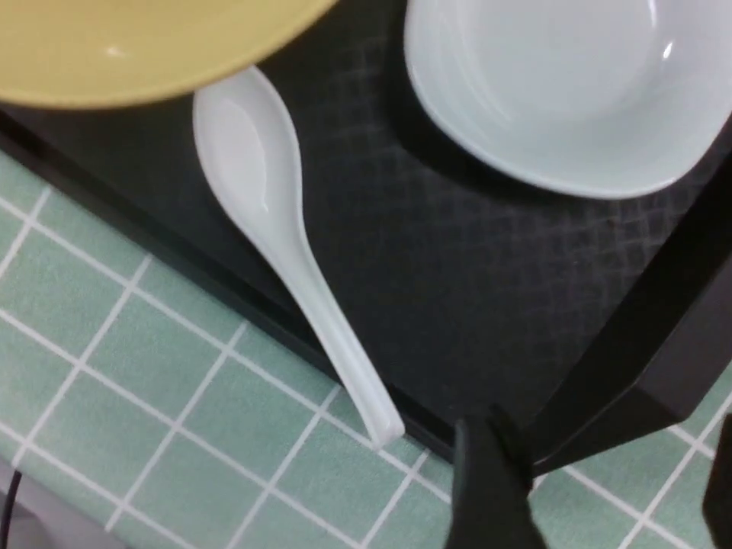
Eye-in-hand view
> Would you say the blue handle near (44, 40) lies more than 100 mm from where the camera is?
can't see any blue handle
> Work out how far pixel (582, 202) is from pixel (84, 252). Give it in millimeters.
about 208 mm
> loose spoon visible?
yes
